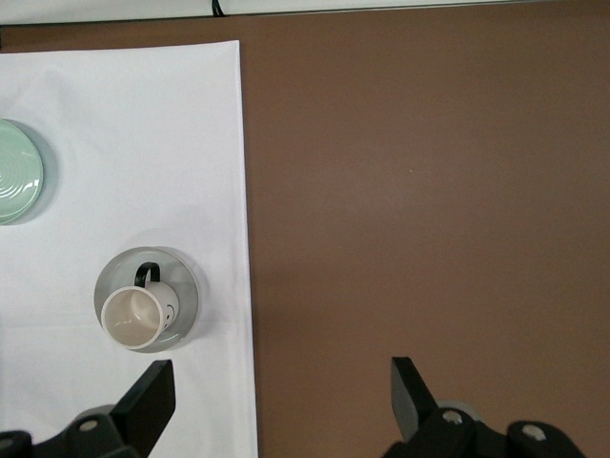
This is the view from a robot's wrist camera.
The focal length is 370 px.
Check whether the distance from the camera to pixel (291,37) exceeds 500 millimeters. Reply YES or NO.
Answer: YES
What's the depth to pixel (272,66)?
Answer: The depth is 62.8 centimeters.
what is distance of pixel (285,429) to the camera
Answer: Roughly 63.3 centimeters from the viewpoint.
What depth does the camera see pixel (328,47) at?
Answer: Looks like 62.5 centimeters.
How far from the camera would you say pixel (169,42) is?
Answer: Maybe 63.4 centimeters.
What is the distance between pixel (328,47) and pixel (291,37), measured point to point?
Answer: That's roughly 6.6 centimeters.
